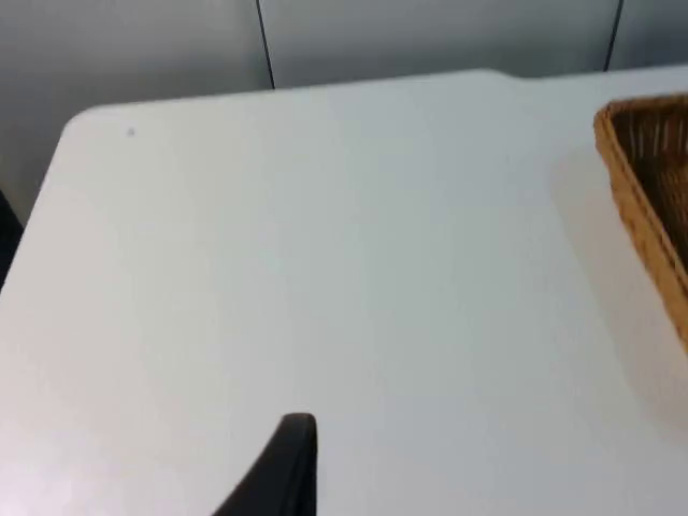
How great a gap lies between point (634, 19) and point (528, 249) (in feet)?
1.15

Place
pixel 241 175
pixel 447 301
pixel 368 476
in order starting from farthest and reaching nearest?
pixel 241 175
pixel 447 301
pixel 368 476

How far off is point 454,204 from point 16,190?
643mm

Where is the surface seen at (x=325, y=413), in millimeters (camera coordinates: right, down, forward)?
(-17, 105, 481)

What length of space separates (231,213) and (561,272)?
30.4cm

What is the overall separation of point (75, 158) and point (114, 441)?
1.153ft

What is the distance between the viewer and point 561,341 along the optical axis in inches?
19.97

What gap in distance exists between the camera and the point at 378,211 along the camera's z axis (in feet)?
2.02

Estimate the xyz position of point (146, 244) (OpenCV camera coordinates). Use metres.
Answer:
(-0.185, -0.023, 0.608)

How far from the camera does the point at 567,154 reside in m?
0.65

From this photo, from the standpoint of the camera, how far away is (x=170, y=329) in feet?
1.77

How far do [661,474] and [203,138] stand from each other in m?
0.53

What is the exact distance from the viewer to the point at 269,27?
758 millimetres

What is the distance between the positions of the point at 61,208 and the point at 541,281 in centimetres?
45.7

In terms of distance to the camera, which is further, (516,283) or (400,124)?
(400,124)

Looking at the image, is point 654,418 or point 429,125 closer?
point 654,418

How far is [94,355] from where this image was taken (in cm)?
52.7

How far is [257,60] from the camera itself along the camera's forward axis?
79.0 cm

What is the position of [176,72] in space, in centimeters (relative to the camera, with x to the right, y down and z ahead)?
(-20.6, -23.8, 80.0)

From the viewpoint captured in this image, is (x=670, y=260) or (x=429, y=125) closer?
(x=670, y=260)

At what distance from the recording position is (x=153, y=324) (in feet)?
1.79

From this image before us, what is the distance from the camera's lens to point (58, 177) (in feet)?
2.24

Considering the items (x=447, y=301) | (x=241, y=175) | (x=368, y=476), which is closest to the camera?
(x=368, y=476)
